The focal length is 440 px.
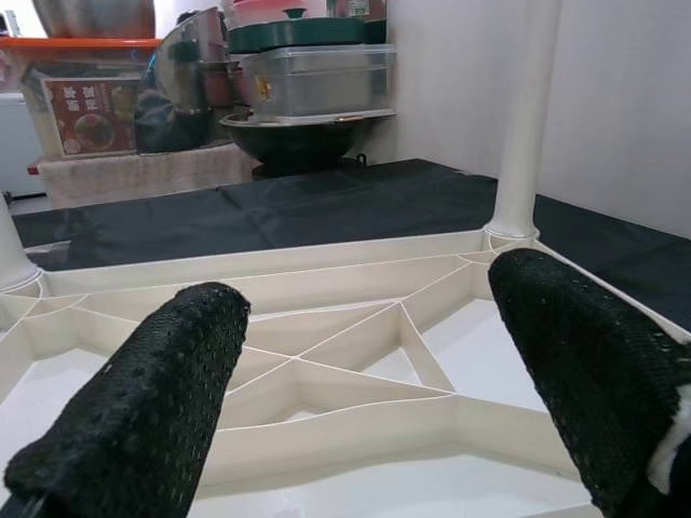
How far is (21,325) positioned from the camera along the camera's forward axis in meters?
0.298

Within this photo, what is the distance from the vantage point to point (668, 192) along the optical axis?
0.521 meters

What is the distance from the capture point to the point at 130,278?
0.400 metres

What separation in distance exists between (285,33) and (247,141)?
231 millimetres

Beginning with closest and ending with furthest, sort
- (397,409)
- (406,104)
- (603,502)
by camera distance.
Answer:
(603,502) → (397,409) → (406,104)

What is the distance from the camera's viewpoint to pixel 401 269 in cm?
39.2

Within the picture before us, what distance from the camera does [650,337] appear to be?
0.204 ft

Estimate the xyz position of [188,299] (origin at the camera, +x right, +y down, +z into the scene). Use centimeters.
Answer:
(-3.1, 0.8, 8.3)

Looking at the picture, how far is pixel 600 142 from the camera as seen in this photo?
0.584 metres

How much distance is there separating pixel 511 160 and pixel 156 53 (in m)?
0.989

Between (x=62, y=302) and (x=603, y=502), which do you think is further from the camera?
(x=62, y=302)

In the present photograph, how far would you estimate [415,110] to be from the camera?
918mm

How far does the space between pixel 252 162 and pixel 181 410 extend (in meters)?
1.141

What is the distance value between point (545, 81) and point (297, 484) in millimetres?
380

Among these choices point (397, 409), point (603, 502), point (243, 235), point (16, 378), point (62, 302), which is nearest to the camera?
point (603, 502)

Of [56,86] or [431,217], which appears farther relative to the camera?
[56,86]

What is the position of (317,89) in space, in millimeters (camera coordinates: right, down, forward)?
(-65, -349, 895)

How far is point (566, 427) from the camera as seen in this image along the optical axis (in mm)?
77

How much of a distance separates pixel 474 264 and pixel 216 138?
41.12 inches

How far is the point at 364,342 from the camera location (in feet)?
0.951

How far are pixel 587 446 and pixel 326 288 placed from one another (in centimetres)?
30.6

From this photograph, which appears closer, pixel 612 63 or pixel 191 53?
pixel 612 63

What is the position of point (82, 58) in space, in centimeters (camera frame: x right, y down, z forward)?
(-62.7, -47.0, 101.7)
